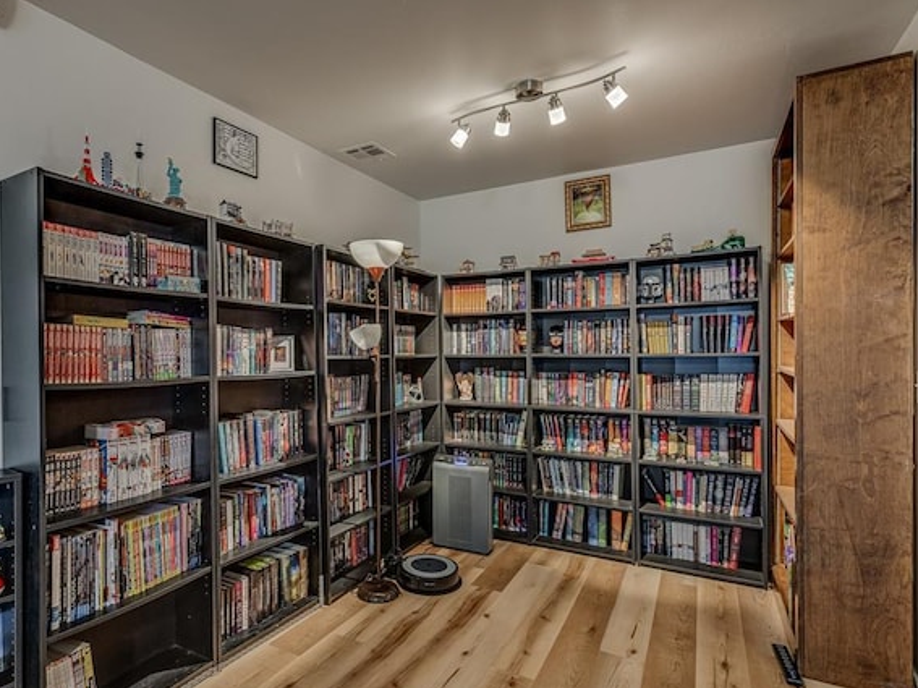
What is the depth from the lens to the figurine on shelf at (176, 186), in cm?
221.9
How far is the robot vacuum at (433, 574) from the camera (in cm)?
293.4
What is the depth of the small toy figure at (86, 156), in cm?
191.8
